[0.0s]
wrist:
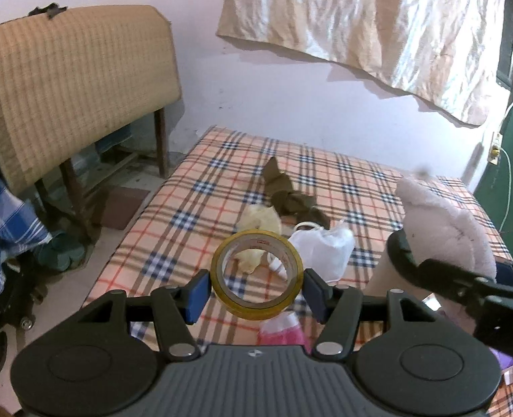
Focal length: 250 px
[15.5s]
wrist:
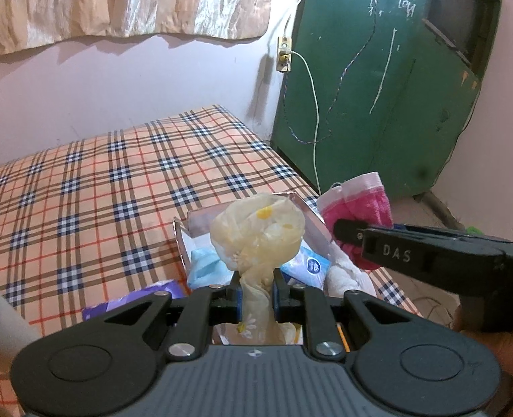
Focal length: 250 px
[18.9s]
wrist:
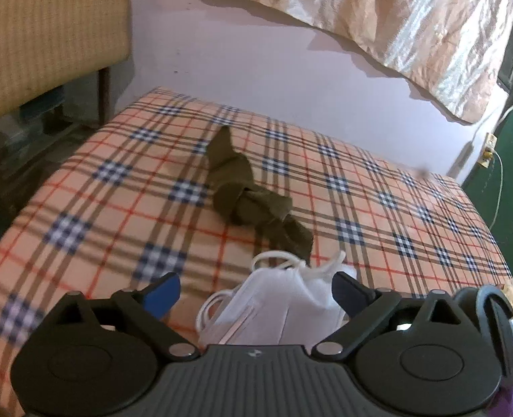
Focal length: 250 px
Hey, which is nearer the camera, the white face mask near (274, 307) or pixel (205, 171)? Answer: white face mask near (274, 307)
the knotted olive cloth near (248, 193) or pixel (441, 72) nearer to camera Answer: knotted olive cloth near (248, 193)
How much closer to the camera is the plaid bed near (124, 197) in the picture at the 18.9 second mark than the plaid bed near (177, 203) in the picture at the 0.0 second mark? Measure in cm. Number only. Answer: 18.1
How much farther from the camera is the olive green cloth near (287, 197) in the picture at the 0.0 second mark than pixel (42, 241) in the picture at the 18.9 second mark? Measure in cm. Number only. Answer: 24.3
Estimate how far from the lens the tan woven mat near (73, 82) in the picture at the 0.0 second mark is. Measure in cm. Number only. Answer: 47.8
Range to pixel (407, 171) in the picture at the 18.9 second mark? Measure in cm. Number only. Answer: 49.5
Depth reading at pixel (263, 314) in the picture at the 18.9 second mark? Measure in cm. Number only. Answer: 15.9
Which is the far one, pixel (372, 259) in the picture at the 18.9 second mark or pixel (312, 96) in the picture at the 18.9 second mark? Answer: pixel (312, 96) in the picture at the 18.9 second mark
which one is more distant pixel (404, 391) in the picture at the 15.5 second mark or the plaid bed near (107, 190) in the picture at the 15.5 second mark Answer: plaid bed near (107, 190) in the picture at the 15.5 second mark
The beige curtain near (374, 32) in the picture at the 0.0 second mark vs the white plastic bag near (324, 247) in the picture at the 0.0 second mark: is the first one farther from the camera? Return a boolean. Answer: true
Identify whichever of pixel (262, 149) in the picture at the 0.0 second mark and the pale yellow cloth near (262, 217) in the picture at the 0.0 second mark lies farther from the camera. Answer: pixel (262, 149) in the picture at the 0.0 second mark
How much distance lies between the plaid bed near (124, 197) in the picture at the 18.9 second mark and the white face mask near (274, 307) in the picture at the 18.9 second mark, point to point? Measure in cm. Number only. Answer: 18.8
